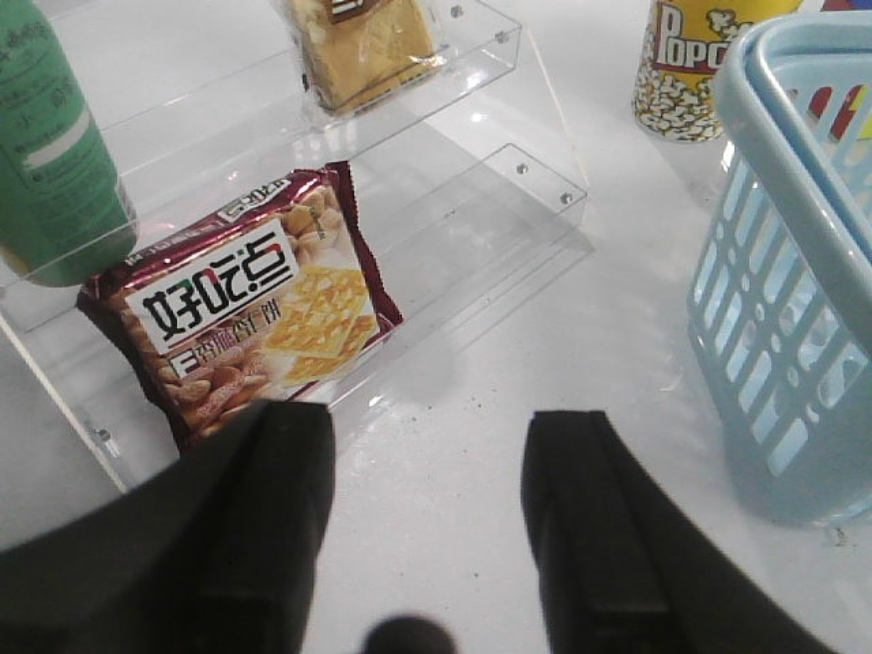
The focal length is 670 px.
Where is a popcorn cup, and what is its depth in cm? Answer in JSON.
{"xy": [691, 33], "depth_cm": 48.9}
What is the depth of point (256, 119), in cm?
57.3
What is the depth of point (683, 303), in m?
0.46
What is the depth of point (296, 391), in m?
0.38
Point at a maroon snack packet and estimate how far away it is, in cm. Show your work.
Pixel: (262, 303)
Edges: (135, 370), (365, 246)
Size in the image = sqrt((365 - 135)**2 + (370 - 246)**2) = 261 px
True size ~ 13.4 cm
Distance from the camera = focal length * true size / size in the image = 670 * 13.4 / 261 = 34.4 cm
